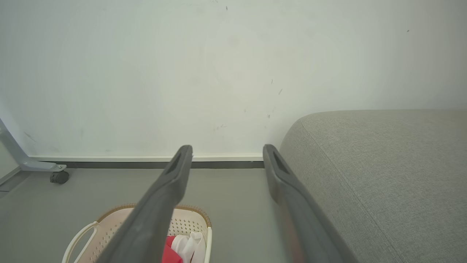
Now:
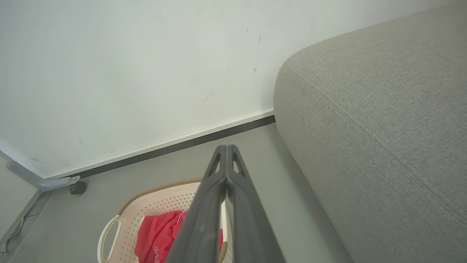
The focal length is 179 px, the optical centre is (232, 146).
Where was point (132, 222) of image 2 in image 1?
[107, 232]
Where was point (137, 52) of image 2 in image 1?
[169, 71]
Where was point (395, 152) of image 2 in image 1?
[392, 240]
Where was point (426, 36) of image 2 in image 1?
[430, 136]
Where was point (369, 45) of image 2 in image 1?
[379, 129]
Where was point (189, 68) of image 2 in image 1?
[210, 98]
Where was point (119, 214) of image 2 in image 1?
[97, 220]
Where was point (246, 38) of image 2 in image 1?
[269, 88]
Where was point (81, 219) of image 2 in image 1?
[51, 211]
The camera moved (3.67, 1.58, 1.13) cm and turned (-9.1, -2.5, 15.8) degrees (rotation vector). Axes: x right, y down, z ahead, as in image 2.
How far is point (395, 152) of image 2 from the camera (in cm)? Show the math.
Match in image 1: (392, 240)
Lens distortion: too large to triangulate
Estimated depth ≈ 19.6 cm
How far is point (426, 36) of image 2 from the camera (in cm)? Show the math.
Match in image 1: (430, 136)
Lens distortion: too large to triangulate
Estimated depth ≈ 28.8 cm
